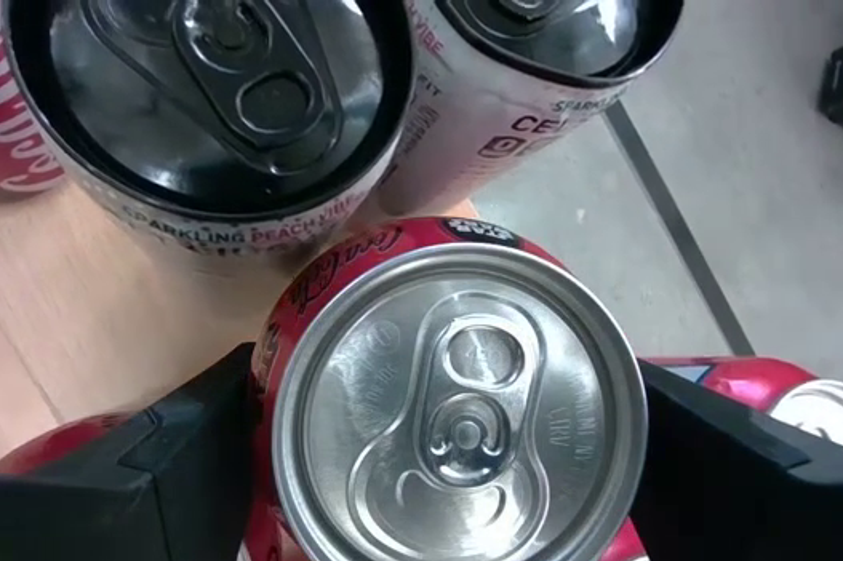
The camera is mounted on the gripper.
**If the arm picks up objects in order from the right of the image to the left, which does it grab first, the silver-topped can @ column 451, row 432 or the red cola can @ column 824, row 406?
Options: the silver-topped can | the red cola can**
the red cola can

**After giving the photo a quarter turn to the left, is the gripper below or above the red cola can @ column 824, row 406?
Options: below | above**
below

**If an editor dragged the two together until they overlapped, respecting occlusion by depth, which of the silver-topped can @ column 451, row 432 or the red cola can @ column 824, row 406 would stay fully visible?
Options: the red cola can | the silver-topped can**
the silver-topped can

